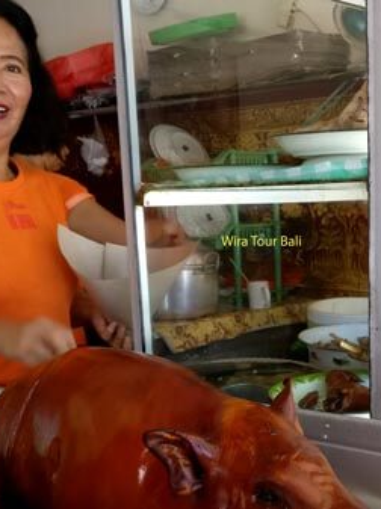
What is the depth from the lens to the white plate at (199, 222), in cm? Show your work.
Edges: (174, 217), (231, 216)
True size across the view: about 9.6 cm
Size in pixels = sqrt((231 - 174)^2 + (217 - 216)^2) = 57 px
Focal length: about 640 px
Depth = focal length * true size / size in pixels = 640 * 9.6 / 57 = 107.8 cm
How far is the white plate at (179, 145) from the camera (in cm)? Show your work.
Edges: (149, 131), (209, 162)
True size across the view: about 11.4 cm
Size in pixels = sqrt((209 - 149)^2 + (162 - 131)^2) = 68 px
Depth = focal length * true size / size in pixels = 640 * 11.4 / 68 = 107.3 cm
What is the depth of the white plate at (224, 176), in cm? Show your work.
Edges: (175, 172), (286, 169)
True size across the view: about 17.5 cm
Size in pixels = sqrt((286 - 175)^2 + (172 - 169)^2) = 111 px
Depth = focal length * true size / size in pixels = 640 * 17.5 / 111 = 100.9 cm
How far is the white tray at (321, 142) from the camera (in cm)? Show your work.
Edges: (277, 146), (368, 141)
True size across the view: about 12.4 cm
Size in pixels = sqrt((368 - 277)^2 + (146 - 141)^2) = 91 px
Depth = focal length * true size / size in pixels = 640 * 12.4 / 91 = 87.2 cm
